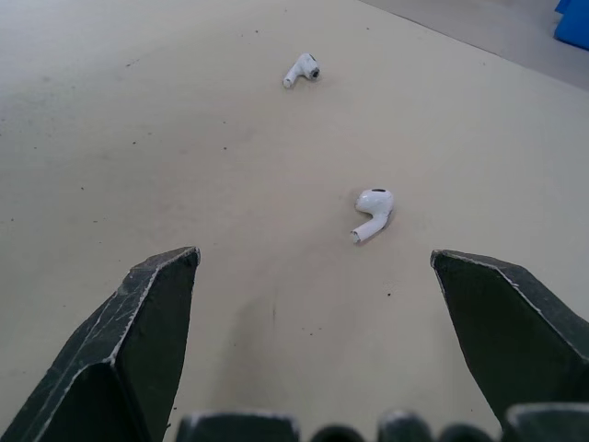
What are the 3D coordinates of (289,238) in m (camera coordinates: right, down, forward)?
(-0.003, 0.006, 0.149)

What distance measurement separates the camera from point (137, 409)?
62 mm

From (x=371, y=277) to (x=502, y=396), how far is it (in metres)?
0.07

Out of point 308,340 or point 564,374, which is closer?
point 564,374

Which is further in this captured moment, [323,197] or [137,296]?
[323,197]

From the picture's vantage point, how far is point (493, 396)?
7.8 cm

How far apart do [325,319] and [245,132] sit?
10.8 cm

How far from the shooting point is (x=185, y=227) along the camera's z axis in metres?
0.15

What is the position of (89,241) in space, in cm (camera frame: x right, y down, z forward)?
(-7.9, 0.7, 13.8)

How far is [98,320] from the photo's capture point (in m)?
0.06

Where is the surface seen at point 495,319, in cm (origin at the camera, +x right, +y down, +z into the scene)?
(4.3, 2.1, 7.6)

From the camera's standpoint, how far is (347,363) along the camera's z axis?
0.12 m

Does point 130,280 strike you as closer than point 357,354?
Yes

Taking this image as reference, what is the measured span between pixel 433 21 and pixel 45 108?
287mm

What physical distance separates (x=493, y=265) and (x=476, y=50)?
267 mm

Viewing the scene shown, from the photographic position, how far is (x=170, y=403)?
75 mm

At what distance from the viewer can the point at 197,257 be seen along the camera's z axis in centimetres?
10.0

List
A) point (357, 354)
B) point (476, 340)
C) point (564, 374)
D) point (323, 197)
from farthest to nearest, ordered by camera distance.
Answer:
point (323, 197) > point (357, 354) > point (476, 340) > point (564, 374)

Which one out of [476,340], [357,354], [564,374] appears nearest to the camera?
[564,374]

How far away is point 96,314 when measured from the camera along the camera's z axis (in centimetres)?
6.5

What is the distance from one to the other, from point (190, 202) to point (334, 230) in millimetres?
63

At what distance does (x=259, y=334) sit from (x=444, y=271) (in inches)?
2.46

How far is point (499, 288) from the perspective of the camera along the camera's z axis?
7.4 cm
